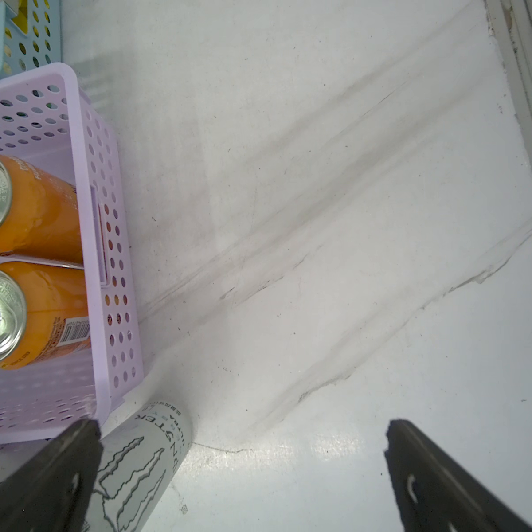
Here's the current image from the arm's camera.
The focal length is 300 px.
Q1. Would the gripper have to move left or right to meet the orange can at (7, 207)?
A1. Left.

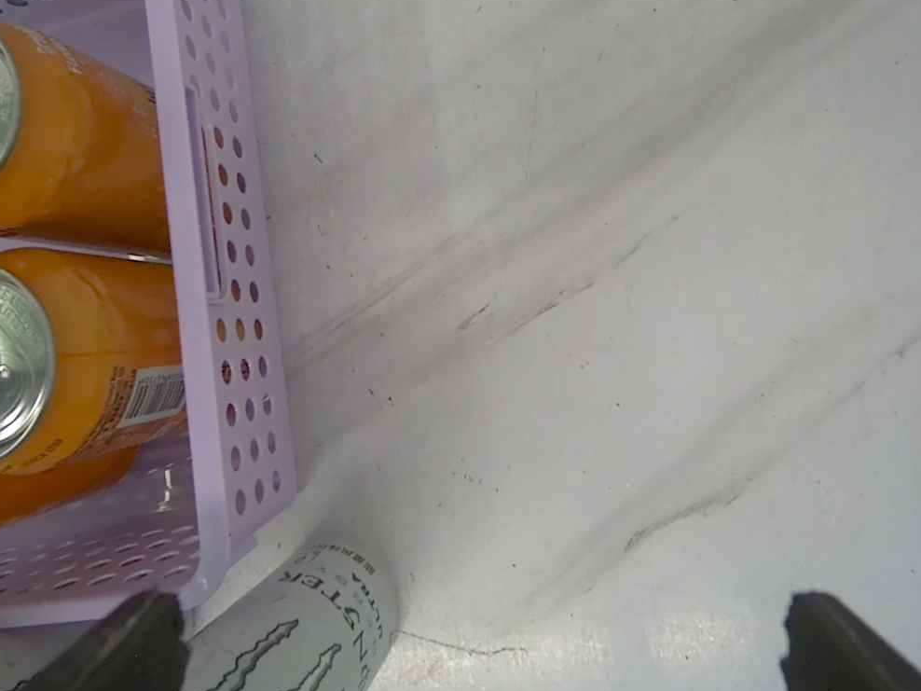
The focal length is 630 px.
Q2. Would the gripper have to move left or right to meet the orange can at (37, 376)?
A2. Left.

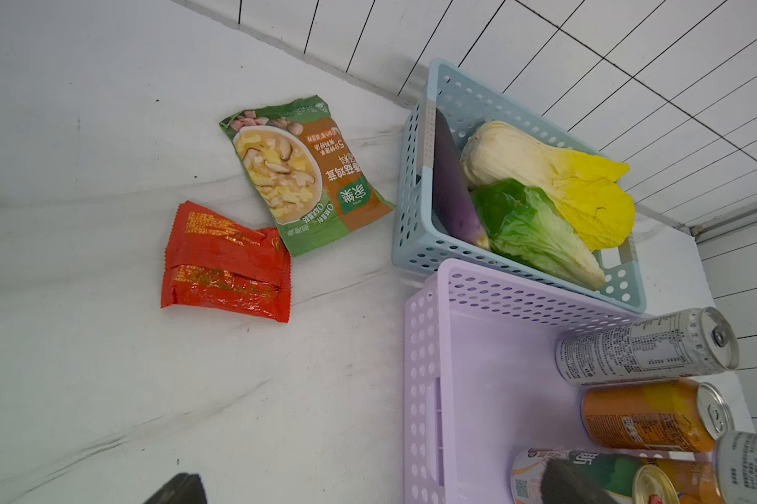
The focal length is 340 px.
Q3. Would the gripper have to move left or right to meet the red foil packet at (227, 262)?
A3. Left.

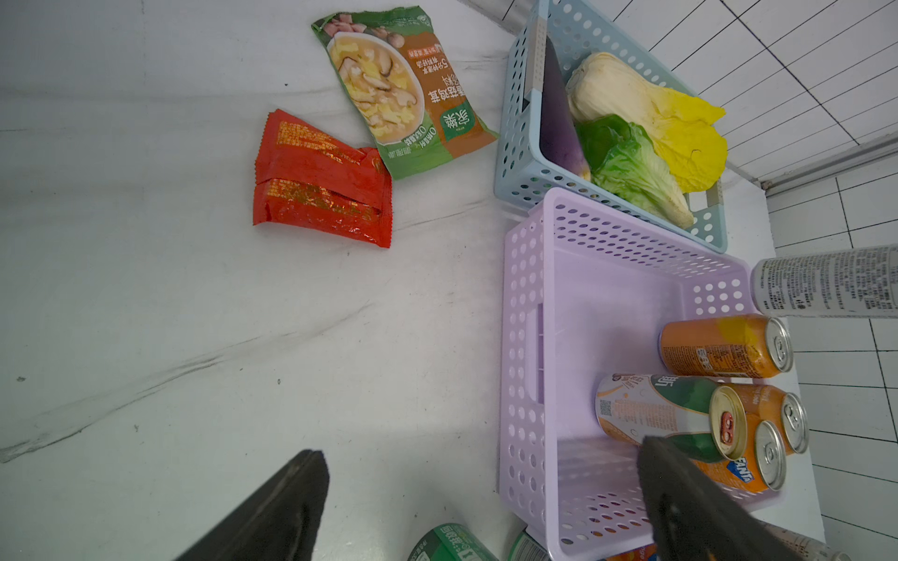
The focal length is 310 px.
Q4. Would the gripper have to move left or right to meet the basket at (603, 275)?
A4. Right.

